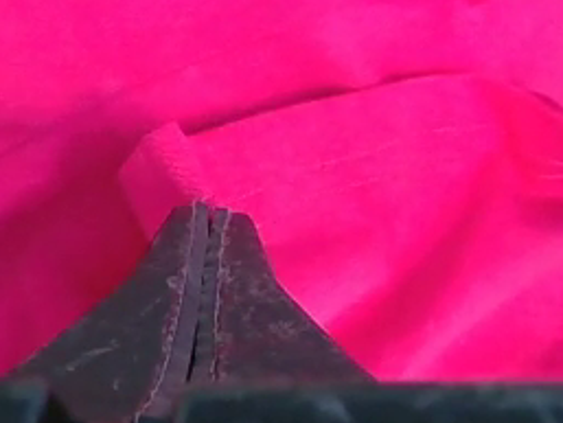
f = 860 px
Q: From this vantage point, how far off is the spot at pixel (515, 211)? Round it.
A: The depth is 23 cm.
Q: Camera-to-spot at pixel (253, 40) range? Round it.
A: 19 cm, roughly.
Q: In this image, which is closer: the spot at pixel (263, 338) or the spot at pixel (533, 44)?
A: It's the spot at pixel (263, 338).
